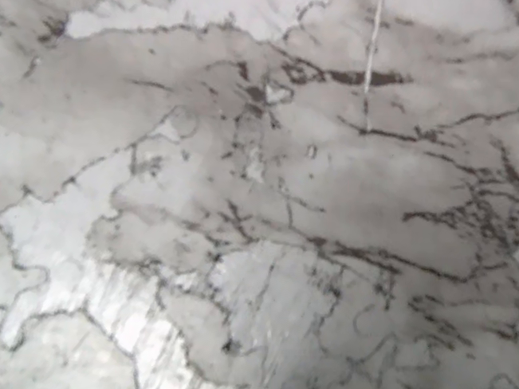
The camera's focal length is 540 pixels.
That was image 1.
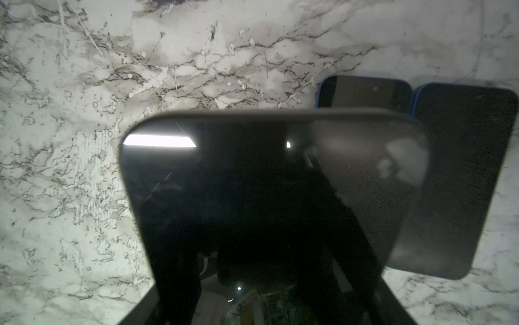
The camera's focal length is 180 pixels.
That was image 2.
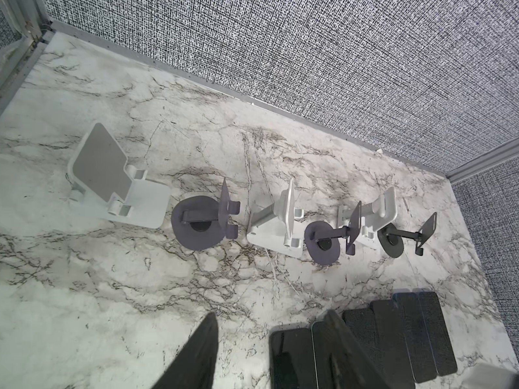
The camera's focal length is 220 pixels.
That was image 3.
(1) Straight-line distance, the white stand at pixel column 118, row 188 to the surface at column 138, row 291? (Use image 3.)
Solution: approx. 0.125 m
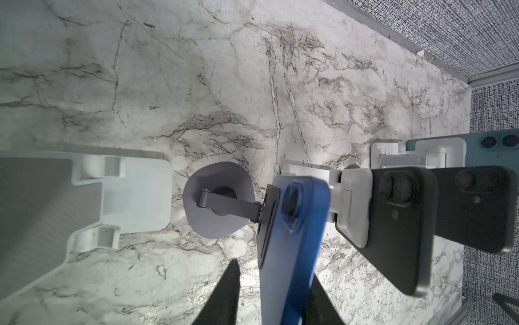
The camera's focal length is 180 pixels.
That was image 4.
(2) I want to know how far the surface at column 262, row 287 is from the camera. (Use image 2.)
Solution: approx. 0.061 m
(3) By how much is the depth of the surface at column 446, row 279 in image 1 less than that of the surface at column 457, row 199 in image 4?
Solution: 0.093 m
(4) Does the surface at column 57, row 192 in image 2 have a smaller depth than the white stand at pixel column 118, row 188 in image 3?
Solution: yes
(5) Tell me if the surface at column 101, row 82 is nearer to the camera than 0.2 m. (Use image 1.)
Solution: yes
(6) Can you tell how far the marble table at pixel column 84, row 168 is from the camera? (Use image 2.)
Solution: approx. 0.193 m
